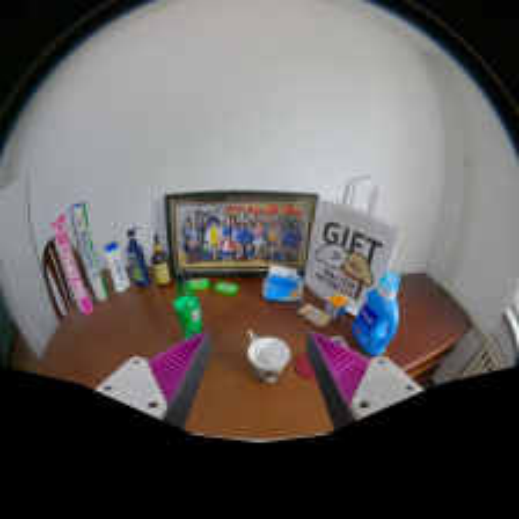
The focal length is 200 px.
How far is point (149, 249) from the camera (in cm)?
85.4
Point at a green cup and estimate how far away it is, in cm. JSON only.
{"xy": [188, 311], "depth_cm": 43.0}
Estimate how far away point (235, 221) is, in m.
0.79
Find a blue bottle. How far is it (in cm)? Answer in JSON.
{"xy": [378, 318], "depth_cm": 46.0}
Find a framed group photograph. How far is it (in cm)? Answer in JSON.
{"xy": [242, 232], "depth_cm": 80.8}
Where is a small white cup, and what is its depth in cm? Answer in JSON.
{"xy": [269, 355], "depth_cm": 45.4}
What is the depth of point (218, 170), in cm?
74.4
